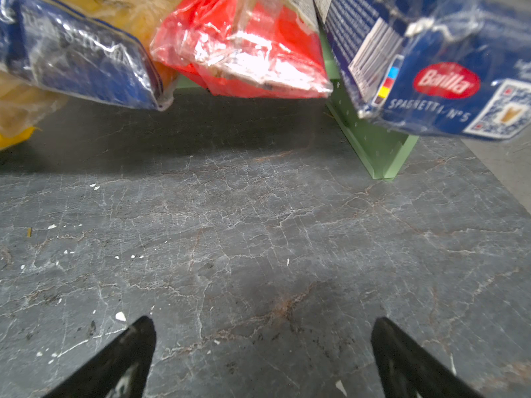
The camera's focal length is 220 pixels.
To center on the dark blue spaghetti pack seen at (461,68), the arm must translate right.
The alignment correction needed for the red spaghetti pack seen at (244,47) in the end effector's frame is 1cm to the left and 10cm up.
The along-axis distance from the fingertips to the dark blue spaghetti pack seen at (461,68) works out to 3cm.
To aim directly at the dark blue spaghetti pack seen at (461,68), the end effector must shift, in its own camera frame, up.
